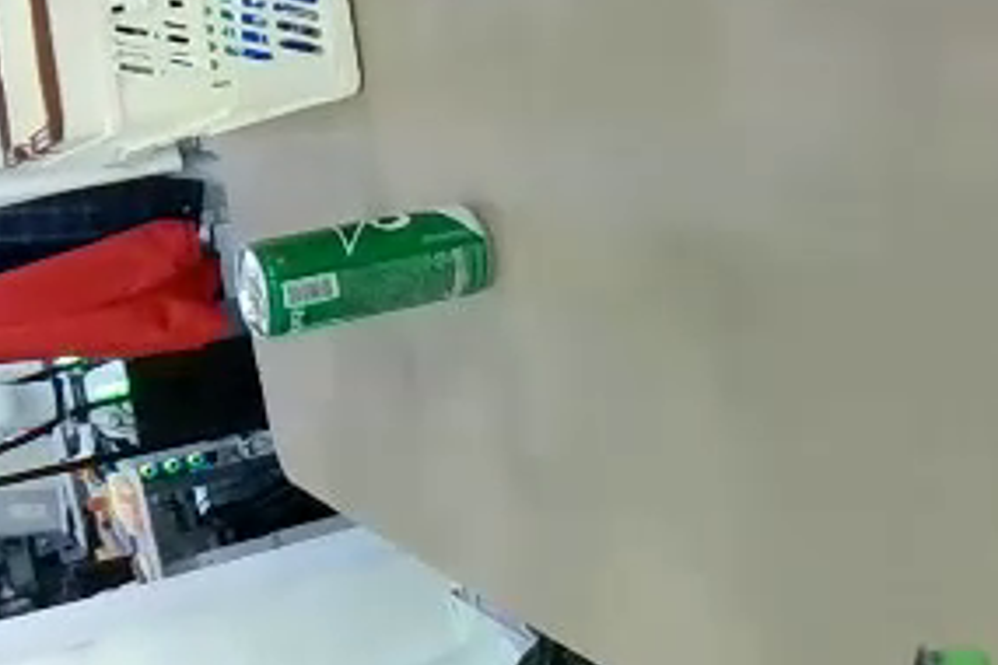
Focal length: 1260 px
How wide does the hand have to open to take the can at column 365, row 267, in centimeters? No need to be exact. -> Side to side, the width of the can at column 365, row 267 is about 5 centimeters.
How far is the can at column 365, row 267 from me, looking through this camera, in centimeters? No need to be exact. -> The can at column 365, row 267 has a depth from the camera of 64 centimeters.
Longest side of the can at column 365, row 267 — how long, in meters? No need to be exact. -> In the real world, the longest dimension of the can at column 365, row 267 is about 0.14 meters.
